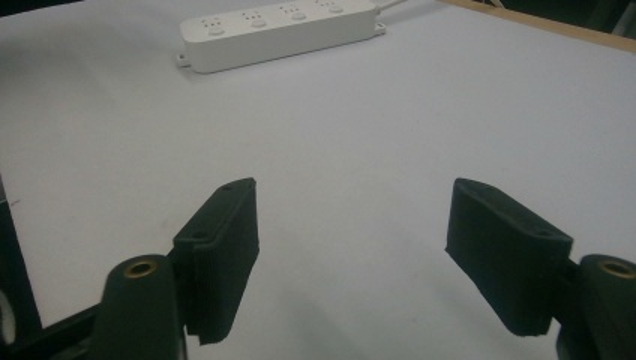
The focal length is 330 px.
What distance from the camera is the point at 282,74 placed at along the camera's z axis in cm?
31.1

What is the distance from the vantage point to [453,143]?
0.23 metres

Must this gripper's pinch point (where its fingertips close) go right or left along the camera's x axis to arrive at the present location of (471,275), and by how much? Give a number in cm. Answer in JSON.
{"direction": "right", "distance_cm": 3.5}

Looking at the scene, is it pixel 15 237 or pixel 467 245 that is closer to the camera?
pixel 467 245

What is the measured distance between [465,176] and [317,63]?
0.19m

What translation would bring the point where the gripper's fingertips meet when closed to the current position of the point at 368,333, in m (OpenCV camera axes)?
(0.013, 0.060, 0.029)

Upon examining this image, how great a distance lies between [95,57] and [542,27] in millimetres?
517

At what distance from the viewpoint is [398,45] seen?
0.35 m

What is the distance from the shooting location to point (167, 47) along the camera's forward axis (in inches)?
14.33

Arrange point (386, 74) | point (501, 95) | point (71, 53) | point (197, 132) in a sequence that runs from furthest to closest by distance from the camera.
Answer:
point (71, 53) > point (386, 74) > point (501, 95) > point (197, 132)

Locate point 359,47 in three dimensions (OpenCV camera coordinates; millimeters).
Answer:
(45, -143, 350)

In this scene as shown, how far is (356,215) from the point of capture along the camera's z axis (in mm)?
188

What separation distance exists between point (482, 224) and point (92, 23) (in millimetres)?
528

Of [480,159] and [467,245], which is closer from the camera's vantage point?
[467,245]

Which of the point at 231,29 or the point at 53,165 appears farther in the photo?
the point at 231,29

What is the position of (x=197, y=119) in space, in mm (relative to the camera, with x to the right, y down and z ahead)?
(-97, -49, 262)

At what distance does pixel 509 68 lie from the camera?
309mm

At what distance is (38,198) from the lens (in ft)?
0.67

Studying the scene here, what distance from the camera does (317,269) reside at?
0.16m

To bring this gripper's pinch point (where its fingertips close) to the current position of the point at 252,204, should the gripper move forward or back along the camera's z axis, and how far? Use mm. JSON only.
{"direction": "back", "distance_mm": 18}

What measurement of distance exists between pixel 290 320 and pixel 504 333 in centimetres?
9.3

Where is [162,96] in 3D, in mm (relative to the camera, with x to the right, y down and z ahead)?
(-137, -73, 287)

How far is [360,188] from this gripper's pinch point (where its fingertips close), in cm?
9.2

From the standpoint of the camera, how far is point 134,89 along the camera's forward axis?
0.979 feet

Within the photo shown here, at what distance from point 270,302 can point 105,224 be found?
0.11 metres

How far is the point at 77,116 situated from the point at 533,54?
430mm

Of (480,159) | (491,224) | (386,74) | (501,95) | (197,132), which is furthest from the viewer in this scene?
(386,74)
